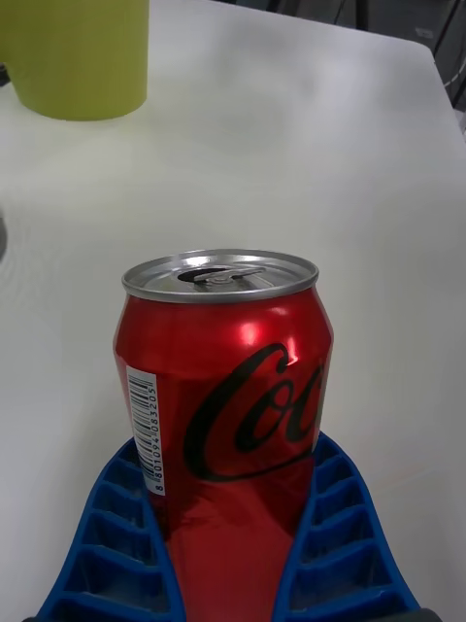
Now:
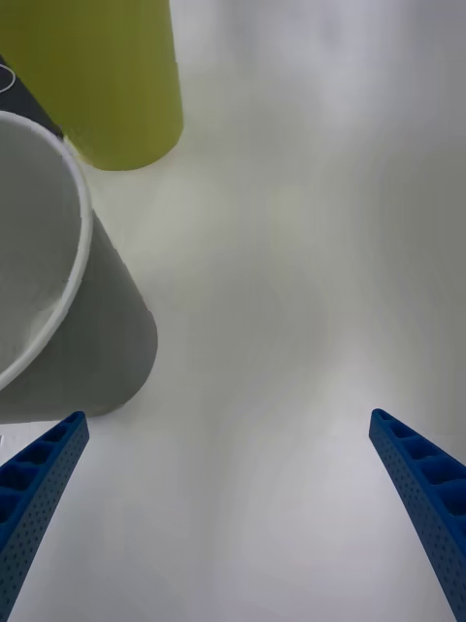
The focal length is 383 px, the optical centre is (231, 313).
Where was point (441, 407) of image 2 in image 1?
[379, 440]
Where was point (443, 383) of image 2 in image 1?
[385, 407]
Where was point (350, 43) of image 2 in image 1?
[327, 98]
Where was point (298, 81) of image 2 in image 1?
[271, 107]
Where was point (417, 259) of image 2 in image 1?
[367, 265]
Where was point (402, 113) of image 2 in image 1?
[368, 150]
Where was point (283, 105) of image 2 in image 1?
[251, 118]
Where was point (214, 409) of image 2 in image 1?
[31, 368]
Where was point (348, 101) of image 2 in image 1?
[316, 131]
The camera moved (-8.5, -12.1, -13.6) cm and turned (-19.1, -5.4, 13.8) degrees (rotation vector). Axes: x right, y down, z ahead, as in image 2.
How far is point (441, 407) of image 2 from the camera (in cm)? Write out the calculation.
Match in image 1: (379, 440)
Lens distortion: small
Corrected for the turn = (379, 440) rotated by (19.1, 5.4, -13.8) degrees = (427, 269)
Parallax in y = 269 - 407 = -138 px
Pixels from centre = 269 - 313 = -44 px
Depth = (focal length · move down - pixels from centre · move ahead) / parallax = (383 · (-12.1) - (-44) · (-13.6)) / (-138) = (-4634.3 - 598.4) / (-138) = -5232.7 / (-138) = 37.9 cm
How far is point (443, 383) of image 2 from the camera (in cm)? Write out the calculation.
Match in image 1: (385, 407)
Lens distortion: small
Corrected for the turn = (385, 407) rotated by (19.1, 5.4, -13.8) degrees = (430, 235)
Parallax in y = 235 - 383 = -148 px
Pixels from centre = 235 - 313 = -78 px
Depth = (focal length · move down - pixels from centre · move ahead) / parallax = (383 · (-12.1) - (-78) · (-13.6)) / (-148) = (-4634.3 - 1060.8) / (-148) = -5695.1 / (-148) = 38.5 cm
